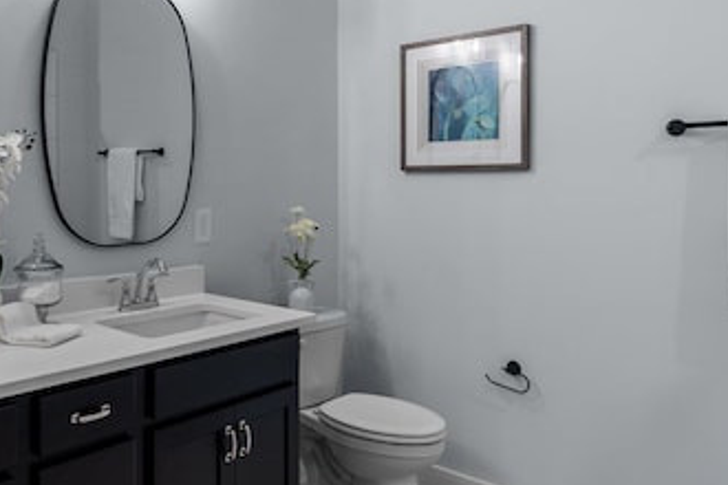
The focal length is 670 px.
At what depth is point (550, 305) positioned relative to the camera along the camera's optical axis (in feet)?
8.57

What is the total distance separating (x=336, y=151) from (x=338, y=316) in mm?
839

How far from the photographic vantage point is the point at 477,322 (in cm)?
278

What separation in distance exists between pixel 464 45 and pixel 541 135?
1.57ft

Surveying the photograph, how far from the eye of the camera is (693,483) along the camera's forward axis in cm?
238

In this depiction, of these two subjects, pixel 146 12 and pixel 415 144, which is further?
pixel 415 144

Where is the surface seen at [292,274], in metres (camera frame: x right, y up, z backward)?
(-0.32, -0.13, -2.90)

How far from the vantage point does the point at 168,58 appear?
7.56 feet

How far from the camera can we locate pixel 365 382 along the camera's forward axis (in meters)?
3.11

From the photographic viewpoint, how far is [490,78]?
105 inches

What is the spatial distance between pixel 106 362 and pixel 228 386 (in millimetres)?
424

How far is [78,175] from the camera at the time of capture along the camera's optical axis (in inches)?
79.6

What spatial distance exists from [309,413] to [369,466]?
31 centimetres

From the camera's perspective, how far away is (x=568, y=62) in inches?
98.9

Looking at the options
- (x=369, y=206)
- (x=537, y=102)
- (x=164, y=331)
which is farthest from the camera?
(x=369, y=206)

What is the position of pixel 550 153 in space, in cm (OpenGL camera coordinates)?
(66, 33, -257)

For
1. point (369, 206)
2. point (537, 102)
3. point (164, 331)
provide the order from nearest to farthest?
point (164, 331) → point (537, 102) → point (369, 206)

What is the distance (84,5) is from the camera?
2005 millimetres

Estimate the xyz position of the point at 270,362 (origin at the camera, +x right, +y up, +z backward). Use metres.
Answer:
(-0.29, -0.35, -2.01)

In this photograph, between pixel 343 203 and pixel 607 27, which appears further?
pixel 343 203

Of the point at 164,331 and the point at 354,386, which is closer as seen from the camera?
the point at 164,331

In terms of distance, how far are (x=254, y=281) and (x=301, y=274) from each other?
0.64 feet

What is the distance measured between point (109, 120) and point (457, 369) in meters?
1.68
